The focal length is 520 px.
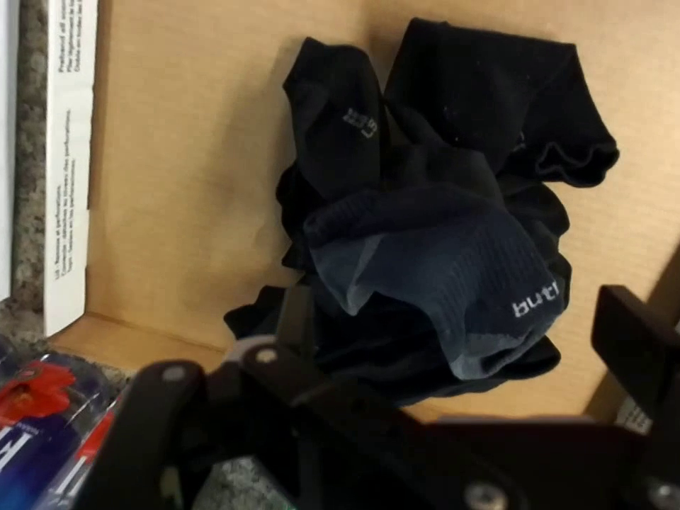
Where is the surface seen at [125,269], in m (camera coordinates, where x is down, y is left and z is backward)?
(0.010, 0.147, -0.363)

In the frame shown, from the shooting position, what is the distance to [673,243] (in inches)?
12.06

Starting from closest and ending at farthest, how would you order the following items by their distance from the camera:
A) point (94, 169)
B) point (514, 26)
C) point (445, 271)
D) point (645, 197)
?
point (445, 271)
point (514, 26)
point (645, 197)
point (94, 169)

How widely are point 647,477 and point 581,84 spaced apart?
247 millimetres

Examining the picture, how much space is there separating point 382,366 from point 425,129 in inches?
5.39

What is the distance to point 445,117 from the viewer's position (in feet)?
0.913

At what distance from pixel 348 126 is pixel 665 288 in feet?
0.727

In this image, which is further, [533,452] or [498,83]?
[498,83]

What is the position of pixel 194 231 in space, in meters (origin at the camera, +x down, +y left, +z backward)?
(-0.016, 0.095, -0.345)

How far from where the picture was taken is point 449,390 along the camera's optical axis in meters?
0.317

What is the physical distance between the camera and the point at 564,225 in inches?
11.53

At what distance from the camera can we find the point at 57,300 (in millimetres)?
346

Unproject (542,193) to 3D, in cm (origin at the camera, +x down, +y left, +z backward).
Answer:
(-3.5, -11.4, -28.9)

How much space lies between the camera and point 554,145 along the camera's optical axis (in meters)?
0.271

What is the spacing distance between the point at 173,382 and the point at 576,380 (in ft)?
1.047

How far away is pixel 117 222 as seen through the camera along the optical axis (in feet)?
1.150

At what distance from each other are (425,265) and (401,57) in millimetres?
115

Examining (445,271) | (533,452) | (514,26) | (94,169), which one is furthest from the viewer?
(94,169)

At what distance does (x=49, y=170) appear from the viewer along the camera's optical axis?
30.4cm

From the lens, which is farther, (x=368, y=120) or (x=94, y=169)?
(x=94, y=169)

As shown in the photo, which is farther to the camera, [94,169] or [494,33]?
[94,169]

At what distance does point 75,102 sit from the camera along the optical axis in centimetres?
30.7

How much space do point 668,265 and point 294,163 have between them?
23.7cm
